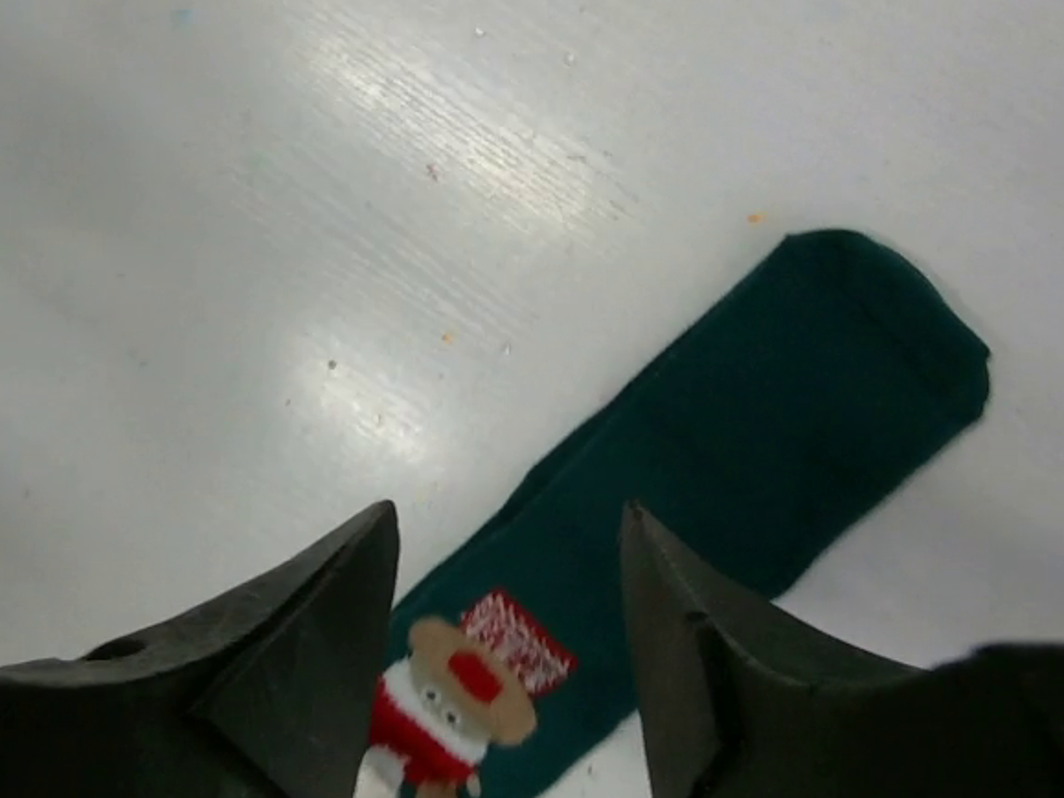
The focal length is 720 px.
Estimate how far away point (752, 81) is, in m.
0.220
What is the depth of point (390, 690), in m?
0.273
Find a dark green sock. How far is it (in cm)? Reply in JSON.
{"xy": [822, 381], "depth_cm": 22.7}
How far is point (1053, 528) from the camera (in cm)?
22.8
